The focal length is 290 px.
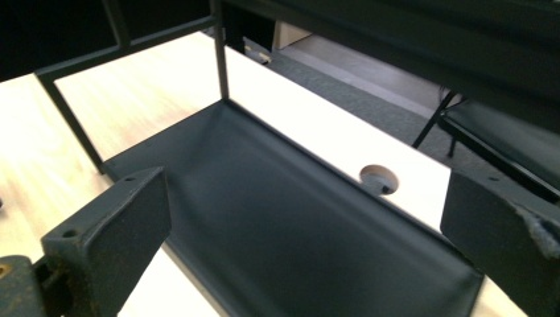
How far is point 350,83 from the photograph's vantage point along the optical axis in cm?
168.2

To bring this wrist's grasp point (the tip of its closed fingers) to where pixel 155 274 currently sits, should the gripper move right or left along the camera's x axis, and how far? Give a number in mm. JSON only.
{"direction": "left", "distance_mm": 119}

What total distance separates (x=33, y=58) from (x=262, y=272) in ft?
3.462

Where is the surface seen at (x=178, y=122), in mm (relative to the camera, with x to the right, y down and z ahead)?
(-137, -49, 390)

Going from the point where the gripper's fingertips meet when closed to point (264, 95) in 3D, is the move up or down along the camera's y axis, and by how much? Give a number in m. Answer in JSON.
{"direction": "up", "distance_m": 0.105}

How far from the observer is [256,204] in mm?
307

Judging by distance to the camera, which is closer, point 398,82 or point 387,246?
point 387,246

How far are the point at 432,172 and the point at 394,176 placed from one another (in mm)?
54

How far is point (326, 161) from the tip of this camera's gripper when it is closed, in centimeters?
25.4

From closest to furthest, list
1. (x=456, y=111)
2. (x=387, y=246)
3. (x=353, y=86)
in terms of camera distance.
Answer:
(x=387, y=246)
(x=456, y=111)
(x=353, y=86)

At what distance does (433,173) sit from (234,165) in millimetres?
247

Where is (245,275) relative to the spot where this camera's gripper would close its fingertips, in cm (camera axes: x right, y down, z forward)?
(-4.0, 9.8, 14.3)

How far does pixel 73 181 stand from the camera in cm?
31.6

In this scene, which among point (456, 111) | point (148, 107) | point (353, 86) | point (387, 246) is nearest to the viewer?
point (387, 246)

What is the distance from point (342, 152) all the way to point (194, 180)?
0.188 metres

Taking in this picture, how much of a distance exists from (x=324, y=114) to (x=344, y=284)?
24.9cm

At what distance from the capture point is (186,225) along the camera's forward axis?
0.285 m

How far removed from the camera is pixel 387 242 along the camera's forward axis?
285 mm

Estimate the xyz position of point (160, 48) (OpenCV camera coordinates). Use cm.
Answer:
(-22.4, -20.7, 53.7)

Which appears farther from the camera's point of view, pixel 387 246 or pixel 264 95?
pixel 264 95

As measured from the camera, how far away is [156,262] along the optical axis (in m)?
0.261

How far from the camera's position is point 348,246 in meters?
0.282

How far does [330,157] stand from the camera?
1.204 ft

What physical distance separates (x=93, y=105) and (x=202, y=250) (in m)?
0.291

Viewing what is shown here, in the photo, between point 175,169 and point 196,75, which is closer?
point 175,169

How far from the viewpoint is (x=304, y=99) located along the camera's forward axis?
0.453 metres

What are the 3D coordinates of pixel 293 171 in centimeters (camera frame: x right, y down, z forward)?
(1.7, 1.5, 34.3)
